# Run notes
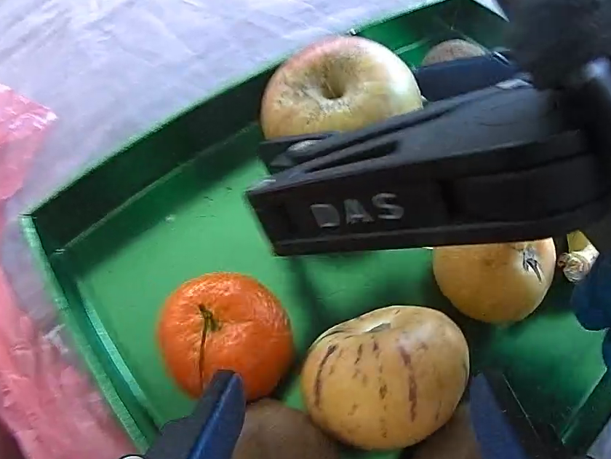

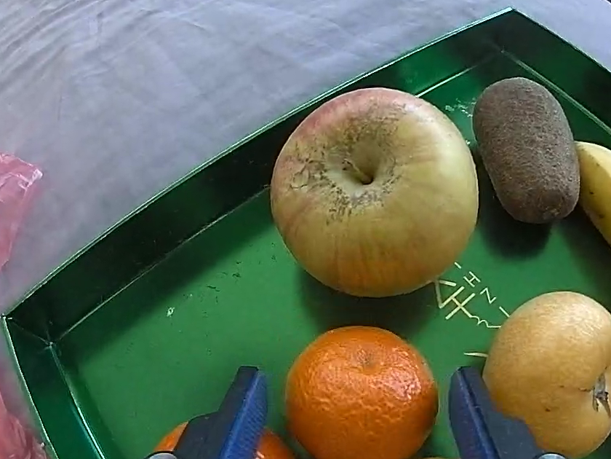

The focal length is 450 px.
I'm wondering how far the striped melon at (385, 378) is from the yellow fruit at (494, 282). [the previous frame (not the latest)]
About 56 millimeters.
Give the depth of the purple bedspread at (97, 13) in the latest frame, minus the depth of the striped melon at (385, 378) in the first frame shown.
154 millimeters.
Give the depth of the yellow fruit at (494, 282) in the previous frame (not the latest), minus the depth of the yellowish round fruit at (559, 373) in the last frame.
41 millimeters.
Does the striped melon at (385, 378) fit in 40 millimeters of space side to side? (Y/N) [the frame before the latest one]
N.
